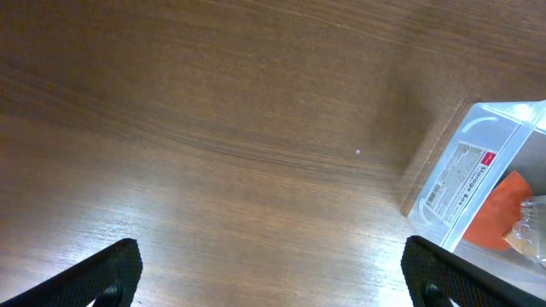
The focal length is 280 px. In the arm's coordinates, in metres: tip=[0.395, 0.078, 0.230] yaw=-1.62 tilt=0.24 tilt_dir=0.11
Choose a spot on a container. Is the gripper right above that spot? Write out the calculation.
Container: pixel (496, 146)
Spot straight below the gripper: (281, 139)
Error right in the image ≈ 0.193 m
Error up in the image ≈ 0.010 m, after correcting for the viewing angle (in raw pixels, the point is below the landing spot)
Image right, in the arm's axes = (cos(yaw), sin(yaw)) = (cos(-1.62), sin(-1.62)) = (-0.049, -0.999)
Image up, in the arm's axes = (-sin(yaw), cos(yaw)) = (0.999, -0.049)
Move = error right × image right + error up × image up = 0.193 × (-0.049, -0.999) + 0.010 × (0.999, -0.049) = (0.001, -0.193) m
Target = tip + move = (0.395, 0.078) + (0.001, -0.193) = (0.396, -0.115) m
Length of the move = √(0.001² + (-0.193)²) = 0.193 m
Lined up (within 0.02 m)? 0.193 ≥ 0.02, so no
